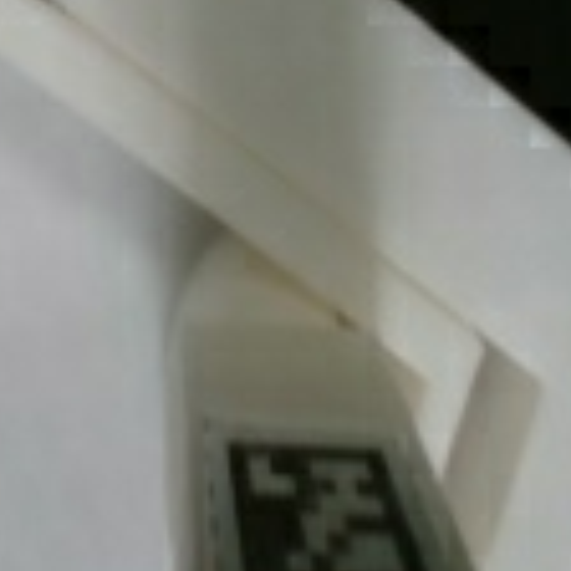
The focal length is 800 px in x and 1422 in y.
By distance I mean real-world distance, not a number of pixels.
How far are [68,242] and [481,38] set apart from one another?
0.078 m

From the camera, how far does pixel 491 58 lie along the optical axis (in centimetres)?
15.0

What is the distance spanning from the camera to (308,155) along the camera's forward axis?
0.121 metres

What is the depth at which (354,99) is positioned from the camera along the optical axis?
0.120 meters

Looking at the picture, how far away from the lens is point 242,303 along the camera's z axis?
135 millimetres

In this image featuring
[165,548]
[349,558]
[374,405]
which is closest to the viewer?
[349,558]

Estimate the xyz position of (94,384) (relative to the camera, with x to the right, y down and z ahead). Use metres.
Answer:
(-0.036, 0.010, 0.149)

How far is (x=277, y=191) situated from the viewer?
121mm

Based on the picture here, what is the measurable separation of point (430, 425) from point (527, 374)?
0.055 feet

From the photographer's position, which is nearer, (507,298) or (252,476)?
(252,476)

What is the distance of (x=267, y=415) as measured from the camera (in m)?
0.109

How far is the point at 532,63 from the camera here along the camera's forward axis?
15.1 centimetres

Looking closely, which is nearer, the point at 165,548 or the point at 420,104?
the point at 420,104

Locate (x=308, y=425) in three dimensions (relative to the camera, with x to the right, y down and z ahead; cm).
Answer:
(0.3, 1.0, 10.8)

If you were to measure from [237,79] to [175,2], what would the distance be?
11 mm

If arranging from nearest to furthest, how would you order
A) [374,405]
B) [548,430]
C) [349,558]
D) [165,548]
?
1. [349,558]
2. [374,405]
3. [548,430]
4. [165,548]

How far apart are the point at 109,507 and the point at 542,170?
0.279ft

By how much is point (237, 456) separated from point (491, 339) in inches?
1.95

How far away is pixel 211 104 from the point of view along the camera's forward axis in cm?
11.7

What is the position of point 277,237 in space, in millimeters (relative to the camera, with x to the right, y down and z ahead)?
(-1, -4, 123)

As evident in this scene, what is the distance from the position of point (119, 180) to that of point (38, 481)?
3.6 centimetres

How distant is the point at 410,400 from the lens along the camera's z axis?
0.428 feet

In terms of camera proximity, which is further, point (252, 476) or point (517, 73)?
point (517, 73)
